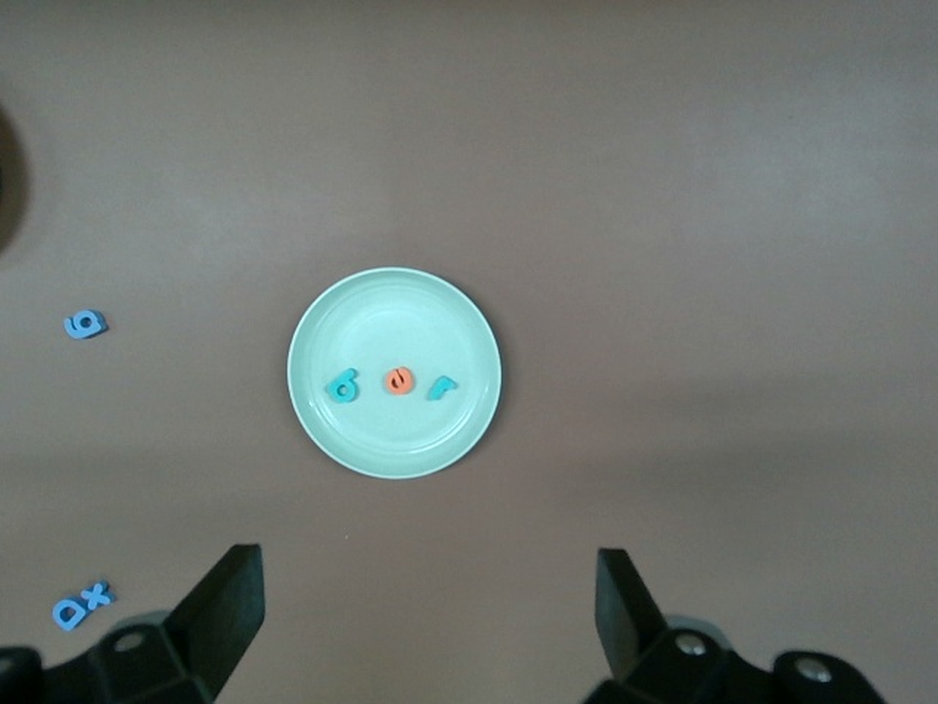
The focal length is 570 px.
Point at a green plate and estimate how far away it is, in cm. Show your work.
Location: (317, 418)
Opposite edges: (293, 407), (495, 339)
Size in the image = sqrt((495 - 293)**2 + (407 - 339)**2) = 213 px
Actual size ~ 20.0 cm
Distance = focal length * actual size / size in the image = 570 * 20.0 / 213 = 53.5 cm
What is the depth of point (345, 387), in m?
0.55
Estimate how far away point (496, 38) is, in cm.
51.4
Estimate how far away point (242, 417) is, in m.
0.56
